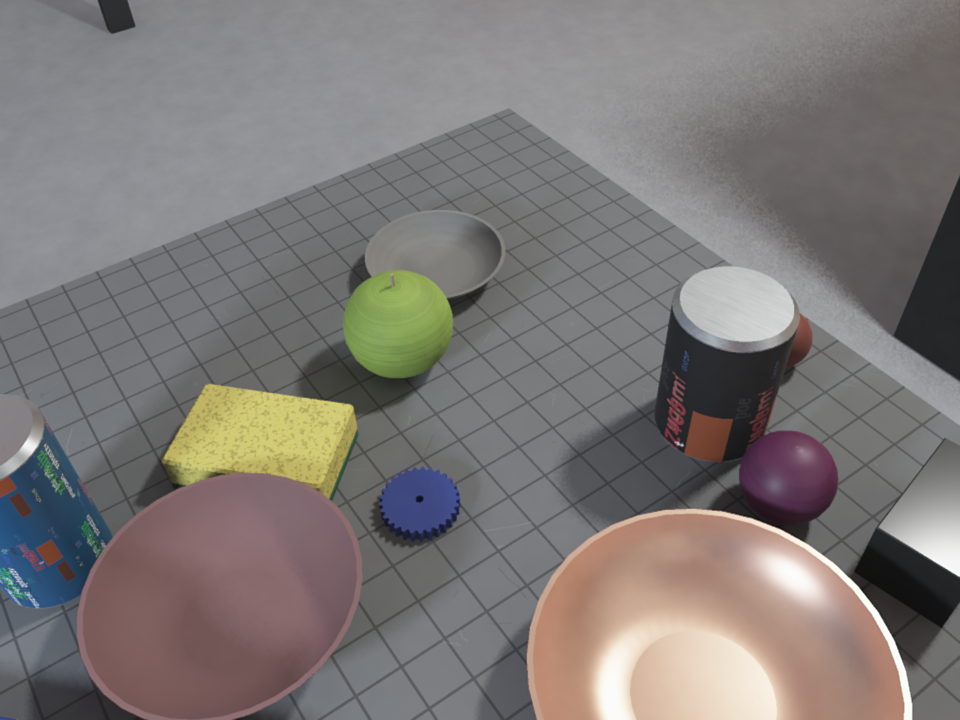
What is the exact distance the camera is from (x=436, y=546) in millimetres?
550

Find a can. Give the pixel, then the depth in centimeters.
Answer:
(723,361), 51.8 centimeters

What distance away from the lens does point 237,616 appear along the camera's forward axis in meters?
0.518

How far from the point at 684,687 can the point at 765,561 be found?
8.4 centimetres

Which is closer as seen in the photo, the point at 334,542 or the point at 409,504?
the point at 334,542

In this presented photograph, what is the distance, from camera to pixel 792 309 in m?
0.527

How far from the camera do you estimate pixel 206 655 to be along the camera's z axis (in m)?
0.501

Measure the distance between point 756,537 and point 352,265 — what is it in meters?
0.392

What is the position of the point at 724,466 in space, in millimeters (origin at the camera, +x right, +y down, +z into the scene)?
(159, 69, 586)

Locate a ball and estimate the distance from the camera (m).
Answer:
(788, 477), 0.516 m

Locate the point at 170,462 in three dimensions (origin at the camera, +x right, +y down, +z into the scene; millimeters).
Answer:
(-194, 64, 565)

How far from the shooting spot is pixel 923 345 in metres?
1.664

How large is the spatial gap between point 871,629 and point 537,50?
2.329m

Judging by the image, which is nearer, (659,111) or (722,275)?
(722,275)

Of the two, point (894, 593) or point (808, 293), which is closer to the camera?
point (894, 593)

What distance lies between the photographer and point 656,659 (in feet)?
1.612

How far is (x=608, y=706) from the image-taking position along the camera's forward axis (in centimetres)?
47.3

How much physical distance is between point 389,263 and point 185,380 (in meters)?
0.185

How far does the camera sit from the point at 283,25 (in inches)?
107.13
